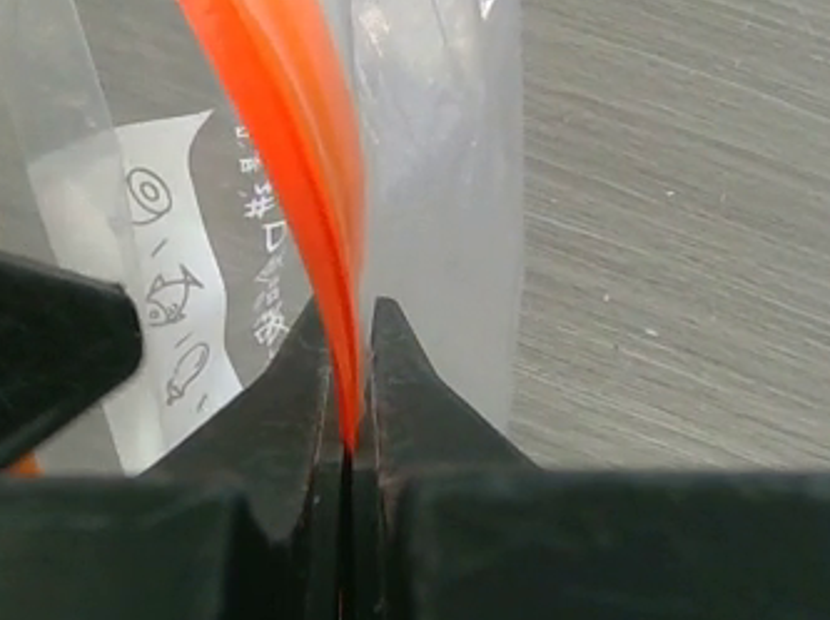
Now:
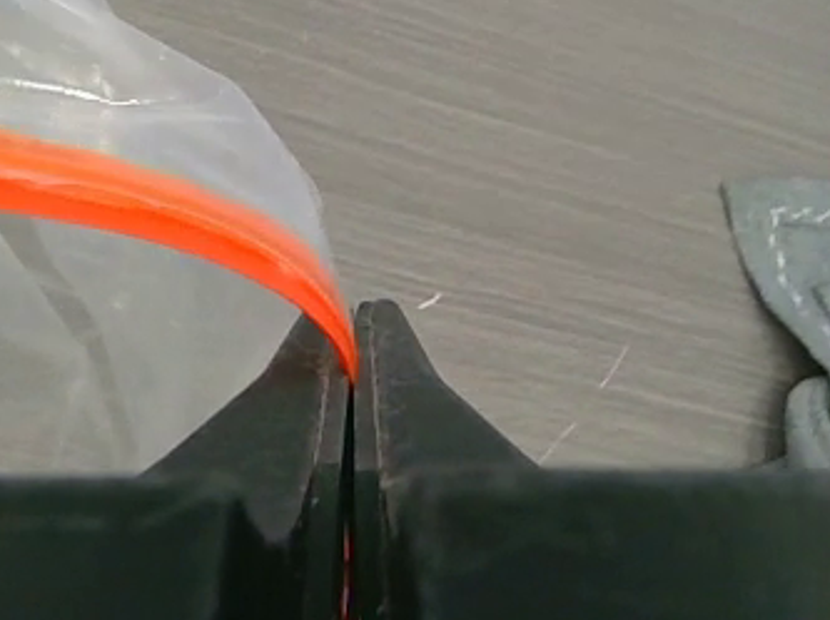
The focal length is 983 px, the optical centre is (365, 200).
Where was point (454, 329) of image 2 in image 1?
out of view
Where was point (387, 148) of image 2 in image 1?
[828, 185]
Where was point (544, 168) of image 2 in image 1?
out of view
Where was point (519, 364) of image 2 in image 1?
out of view
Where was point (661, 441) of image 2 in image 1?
out of view
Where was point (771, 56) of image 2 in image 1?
out of view
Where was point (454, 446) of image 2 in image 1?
on the gripper
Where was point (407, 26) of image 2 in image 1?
out of view
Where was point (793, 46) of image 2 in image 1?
out of view
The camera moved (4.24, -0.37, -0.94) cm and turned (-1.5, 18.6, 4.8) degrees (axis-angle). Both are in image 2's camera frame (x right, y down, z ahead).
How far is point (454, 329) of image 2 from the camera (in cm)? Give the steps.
Same point in image 1: out of view, so can't triangulate
Depth ≈ 43.3 cm
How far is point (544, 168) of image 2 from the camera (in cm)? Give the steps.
Same point in image 1: out of view, so can't triangulate
Depth ≈ 49.1 cm
